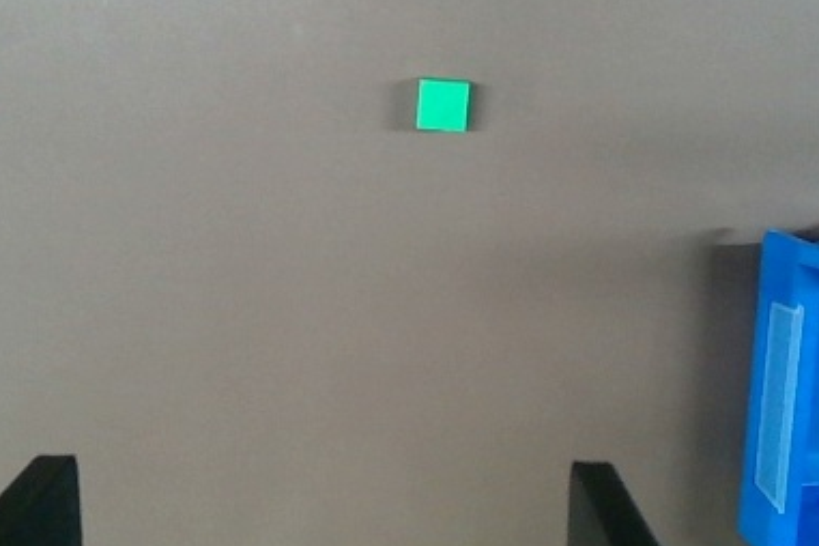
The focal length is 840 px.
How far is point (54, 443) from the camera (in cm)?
70.1
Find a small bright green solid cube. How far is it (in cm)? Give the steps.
Location: (446, 102)
Edge pixels: (417, 103), (470, 107)
Size in the image = √((470 - 417)² + (107 - 103)²) = 53 px
Actual size ≈ 3.8 cm
Distance from the camera = focal length × actual size / size in the image = 840 × 3.8 / 53 = 60.2 cm
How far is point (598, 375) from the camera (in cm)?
66.3
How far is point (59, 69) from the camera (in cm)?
63.7
